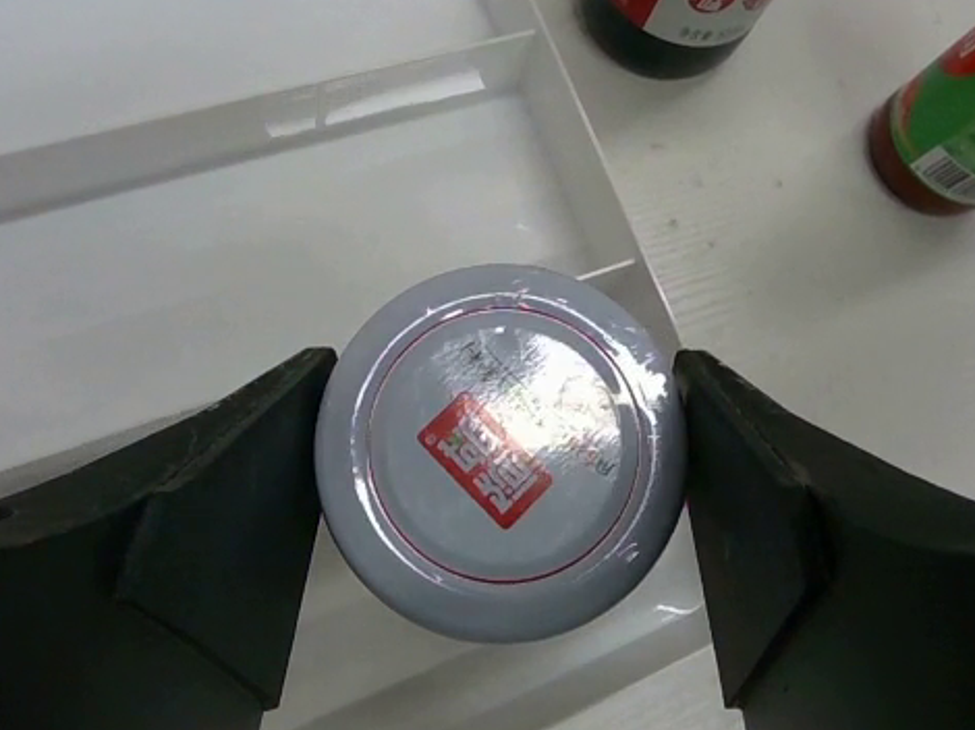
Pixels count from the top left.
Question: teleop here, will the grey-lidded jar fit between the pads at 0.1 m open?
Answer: Yep.

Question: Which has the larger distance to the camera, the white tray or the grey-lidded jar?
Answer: The white tray lies farther out.

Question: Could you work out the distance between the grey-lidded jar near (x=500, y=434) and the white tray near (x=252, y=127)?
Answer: Somewhere around 0.157 m.

